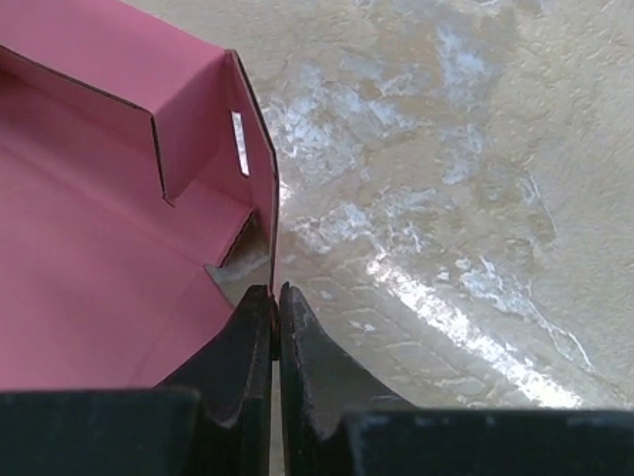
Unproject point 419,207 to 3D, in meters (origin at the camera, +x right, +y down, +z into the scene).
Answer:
(0.032, -0.010, 0.180)

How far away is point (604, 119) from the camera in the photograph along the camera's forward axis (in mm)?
183

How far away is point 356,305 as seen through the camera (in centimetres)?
17.5

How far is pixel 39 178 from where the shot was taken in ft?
0.614

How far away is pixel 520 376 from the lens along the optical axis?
0.168m

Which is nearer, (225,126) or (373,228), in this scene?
(225,126)

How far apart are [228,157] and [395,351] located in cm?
7.6

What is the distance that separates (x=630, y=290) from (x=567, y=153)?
1.79 inches

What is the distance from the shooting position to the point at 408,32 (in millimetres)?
193

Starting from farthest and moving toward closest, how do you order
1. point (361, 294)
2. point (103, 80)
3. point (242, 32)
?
point (242, 32) → point (361, 294) → point (103, 80)

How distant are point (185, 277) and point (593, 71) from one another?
14.8 cm

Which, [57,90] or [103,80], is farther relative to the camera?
[57,90]

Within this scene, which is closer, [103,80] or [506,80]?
[103,80]

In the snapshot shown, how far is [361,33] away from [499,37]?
0.152 feet

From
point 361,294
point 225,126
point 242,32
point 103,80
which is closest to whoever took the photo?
point 103,80

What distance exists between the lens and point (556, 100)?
7.29 inches

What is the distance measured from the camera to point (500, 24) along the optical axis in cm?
19.2

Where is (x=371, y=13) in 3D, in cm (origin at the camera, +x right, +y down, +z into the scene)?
(1.9, -7.8, 19.5)

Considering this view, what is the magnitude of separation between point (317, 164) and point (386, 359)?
66 mm

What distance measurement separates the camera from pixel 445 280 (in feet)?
0.575

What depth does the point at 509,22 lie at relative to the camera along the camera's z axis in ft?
0.629

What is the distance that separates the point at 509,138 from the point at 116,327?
0.140 meters

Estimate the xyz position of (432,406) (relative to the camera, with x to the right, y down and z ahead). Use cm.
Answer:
(0.7, 1.0, 3.4)
